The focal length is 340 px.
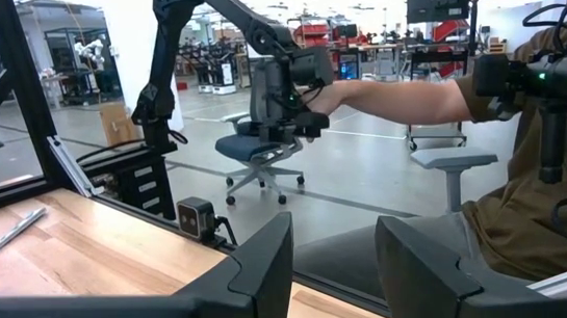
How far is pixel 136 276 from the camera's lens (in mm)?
400

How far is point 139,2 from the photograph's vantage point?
3603 millimetres

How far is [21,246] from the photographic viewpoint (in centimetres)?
49.5

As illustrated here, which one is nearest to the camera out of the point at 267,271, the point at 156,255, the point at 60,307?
the point at 60,307

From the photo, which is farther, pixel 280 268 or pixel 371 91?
pixel 371 91

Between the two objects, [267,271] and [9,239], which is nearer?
[267,271]

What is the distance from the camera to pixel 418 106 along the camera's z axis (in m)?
0.59

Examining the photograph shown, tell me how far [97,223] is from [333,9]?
4.44m

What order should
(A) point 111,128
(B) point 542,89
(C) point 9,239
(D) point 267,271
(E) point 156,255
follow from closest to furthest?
(D) point 267,271 → (B) point 542,89 → (E) point 156,255 → (C) point 9,239 → (A) point 111,128

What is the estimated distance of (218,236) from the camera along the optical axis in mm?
460

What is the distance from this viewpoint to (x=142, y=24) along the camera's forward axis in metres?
3.65

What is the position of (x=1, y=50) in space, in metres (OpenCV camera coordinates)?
(-0.488, -0.188, 0.616)

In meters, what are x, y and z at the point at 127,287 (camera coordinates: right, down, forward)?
(-0.175, 0.144, 0.383)

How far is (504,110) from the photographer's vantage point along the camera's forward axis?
404mm

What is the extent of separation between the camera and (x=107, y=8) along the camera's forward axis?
356.4 centimetres

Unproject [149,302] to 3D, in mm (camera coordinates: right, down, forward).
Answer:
(-14, 15, 36)

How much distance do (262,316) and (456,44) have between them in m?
3.53

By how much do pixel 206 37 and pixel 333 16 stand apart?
1.84m

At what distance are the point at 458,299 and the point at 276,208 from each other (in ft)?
7.62

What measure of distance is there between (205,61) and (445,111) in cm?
481.5

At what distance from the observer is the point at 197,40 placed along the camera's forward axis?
4.95 m

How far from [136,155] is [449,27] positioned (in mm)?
3283

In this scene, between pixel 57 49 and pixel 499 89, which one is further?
pixel 57 49
